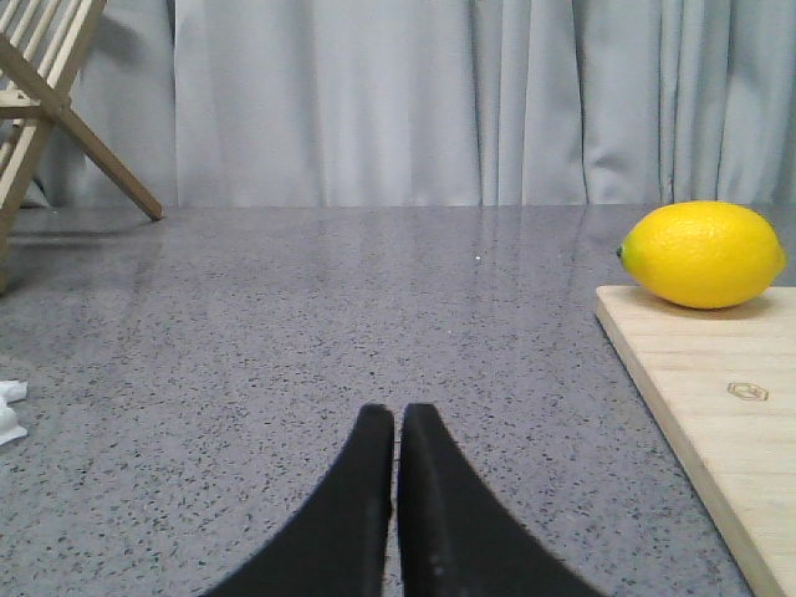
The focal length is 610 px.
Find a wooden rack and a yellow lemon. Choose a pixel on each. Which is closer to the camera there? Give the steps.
Wooden rack: at (42, 101), depth ≈ 49.5 cm
Yellow lemon: at (703, 255), depth ≈ 34.5 cm
Compare the depths: 34.5 < 49.5
Closer: yellow lemon
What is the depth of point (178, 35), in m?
0.67
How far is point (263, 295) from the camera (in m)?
0.47
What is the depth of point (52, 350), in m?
0.39
